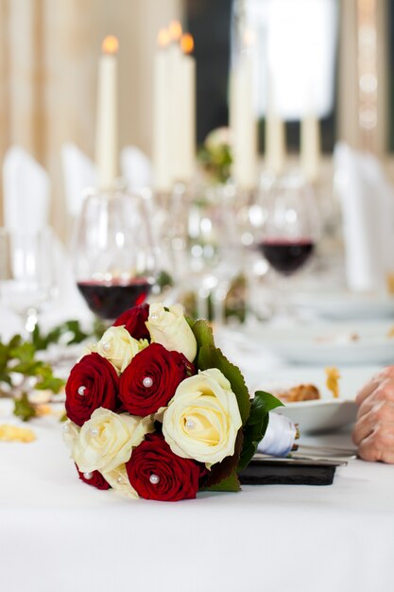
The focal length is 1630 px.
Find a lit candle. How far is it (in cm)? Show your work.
Position in the image: (162, 115)
Edge pixels: (161, 189), (162, 28)
Size in the image = √((162 − 161)² + (189 − 28)²) = 161 px
True size ≈ 27.3 cm
Depth = focal length × true size / size in the image = 1630 × 27.3 / 161 = 276.4 cm
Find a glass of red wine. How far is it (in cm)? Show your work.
Position in the image: (288, 232)
Edge pixels: (281, 315), (292, 175)
Size in the image = √((292 − 281)² + (315 − 175)²) = 140 px
True size ≈ 23.1 cm
Depth = focal length × true size / size in the image = 1630 × 23.1 / 140 = 268.9 cm
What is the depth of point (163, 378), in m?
1.578
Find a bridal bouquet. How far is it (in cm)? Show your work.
Position in the image: (161, 409)
Edge pixels: (76, 364), (251, 455)
Size in the image = √((251 − 76)² + (455 − 364)²) = 197 px
True size ≈ 19.2 cm
Depth = focal length × true size / size in the image = 1630 × 19.2 / 197 = 158.9 cm
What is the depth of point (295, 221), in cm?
267.8
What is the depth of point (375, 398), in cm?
172.9
